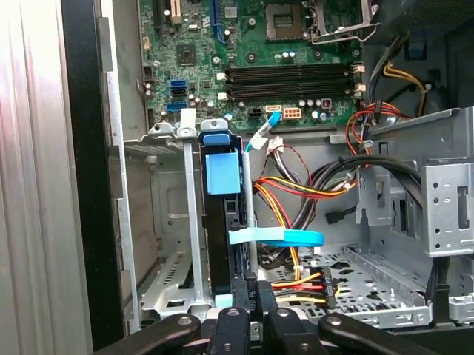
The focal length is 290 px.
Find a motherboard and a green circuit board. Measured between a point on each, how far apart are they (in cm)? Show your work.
Motherboard: at (239, 61), depth ≈ 32.6 cm
Green circuit board: at (181, 51), depth ≈ 32.2 cm
Offset in the image plane ≈ 6.5 cm
Depth offset = 32.6 - 32.2 = 0.4 cm
Straight-line distance = sqrt(offset in the image plane^2 + depth offset^2) = sqrt(6.5^2 + 0.4^2) = 6.5 cm
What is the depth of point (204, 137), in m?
0.185
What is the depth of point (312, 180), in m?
0.301
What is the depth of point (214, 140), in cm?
18.3
